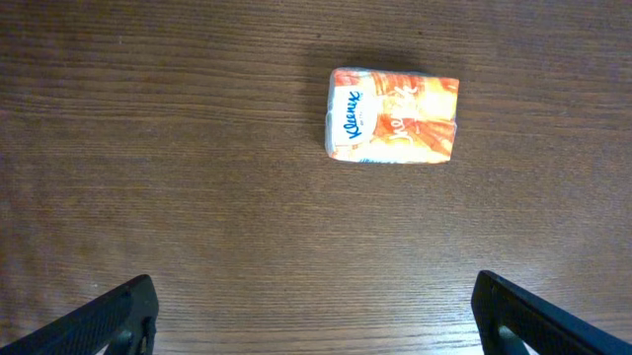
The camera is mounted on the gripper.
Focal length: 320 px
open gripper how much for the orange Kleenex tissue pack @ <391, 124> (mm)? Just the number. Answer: 52
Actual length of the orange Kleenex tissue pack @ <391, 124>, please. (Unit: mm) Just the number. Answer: 77
